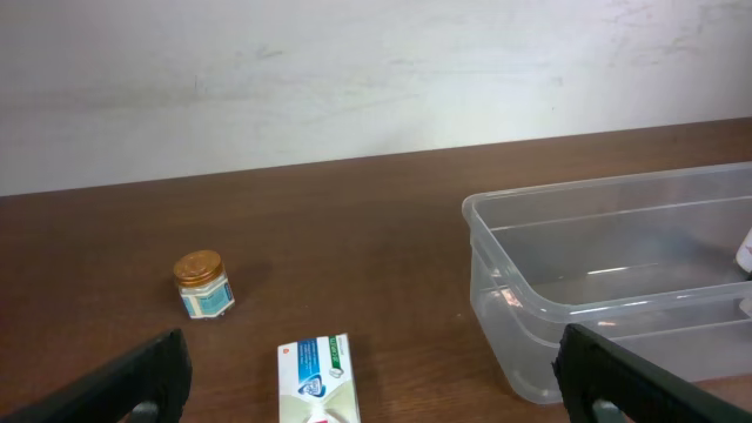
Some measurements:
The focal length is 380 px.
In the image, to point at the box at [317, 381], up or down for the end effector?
down
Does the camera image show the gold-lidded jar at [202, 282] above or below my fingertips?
above
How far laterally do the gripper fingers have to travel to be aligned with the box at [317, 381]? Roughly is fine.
left: 38 mm
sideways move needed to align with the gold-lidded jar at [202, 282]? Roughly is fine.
left: 143 mm
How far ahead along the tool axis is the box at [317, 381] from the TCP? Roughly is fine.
101 mm
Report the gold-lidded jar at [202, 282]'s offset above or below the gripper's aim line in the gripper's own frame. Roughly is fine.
down: 116 mm
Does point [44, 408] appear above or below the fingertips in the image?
below
